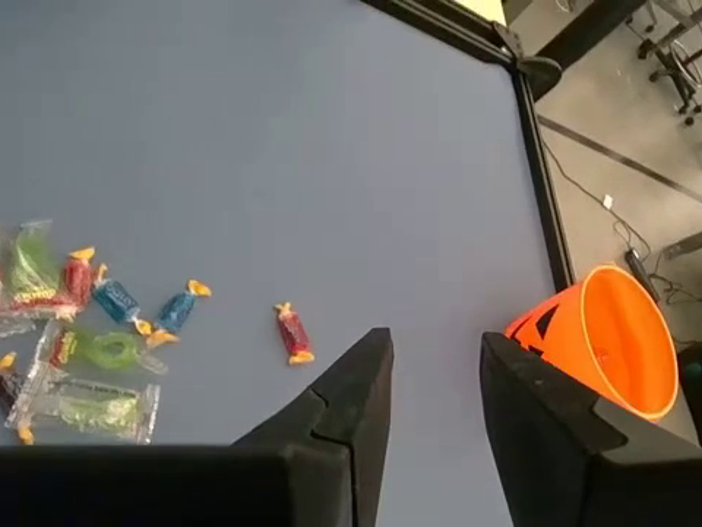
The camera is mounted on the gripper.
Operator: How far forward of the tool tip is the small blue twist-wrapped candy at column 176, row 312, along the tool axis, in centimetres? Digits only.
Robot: 21
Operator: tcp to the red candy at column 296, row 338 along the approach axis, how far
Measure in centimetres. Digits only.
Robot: 24
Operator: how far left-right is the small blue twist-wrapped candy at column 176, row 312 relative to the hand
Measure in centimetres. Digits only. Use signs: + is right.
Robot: -17
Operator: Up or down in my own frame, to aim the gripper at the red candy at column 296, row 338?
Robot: down
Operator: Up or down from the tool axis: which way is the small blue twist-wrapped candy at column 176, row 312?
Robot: down
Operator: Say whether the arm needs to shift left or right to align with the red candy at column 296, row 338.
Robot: left
